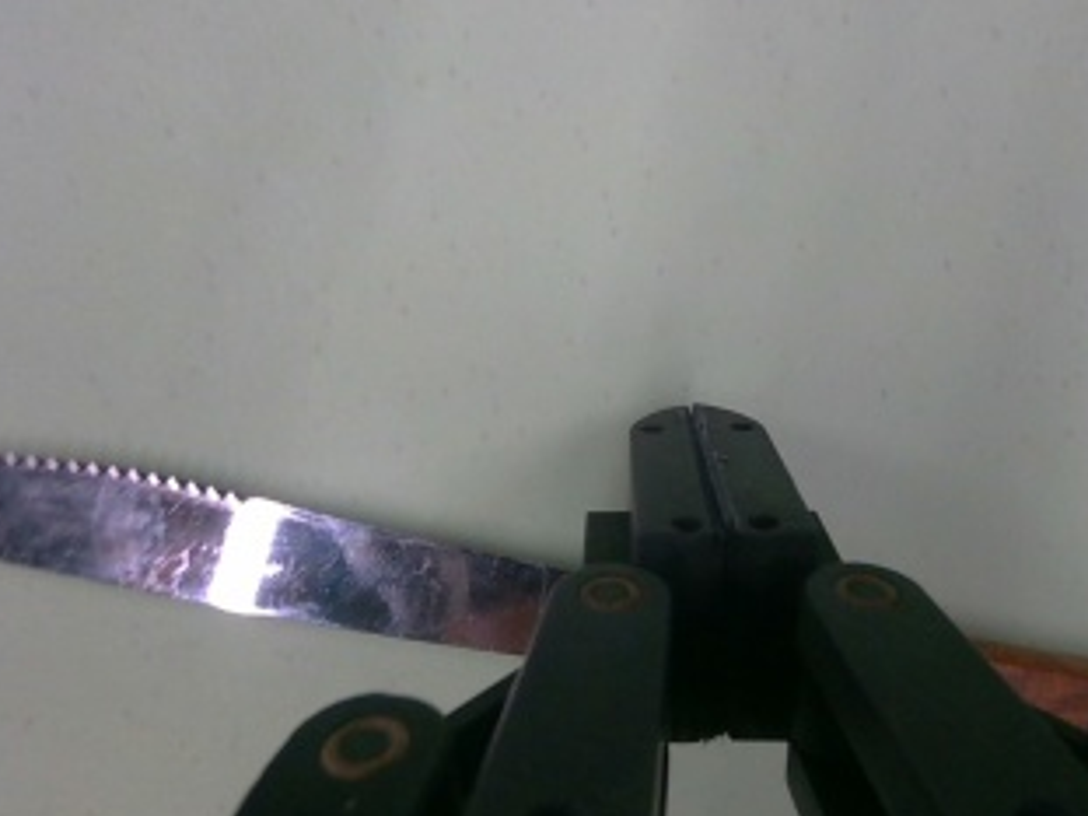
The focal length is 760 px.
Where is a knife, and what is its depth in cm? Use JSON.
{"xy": [131, 530], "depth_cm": 10.5}
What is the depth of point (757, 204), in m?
0.13
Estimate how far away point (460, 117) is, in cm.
12.4
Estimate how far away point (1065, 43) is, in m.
0.13
